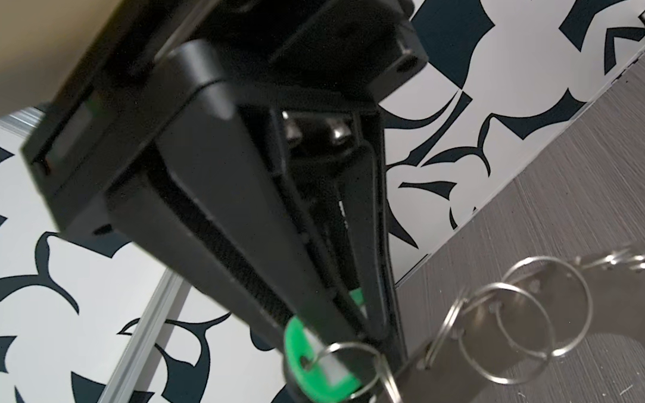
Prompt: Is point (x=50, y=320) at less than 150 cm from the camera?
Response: yes

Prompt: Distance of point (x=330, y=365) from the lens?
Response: 9.7 cm

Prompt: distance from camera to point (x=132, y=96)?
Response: 9.8 cm

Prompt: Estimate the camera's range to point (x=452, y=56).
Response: 61.5 cm

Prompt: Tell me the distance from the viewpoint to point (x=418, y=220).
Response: 82.8 cm

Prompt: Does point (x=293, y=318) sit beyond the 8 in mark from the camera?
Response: no

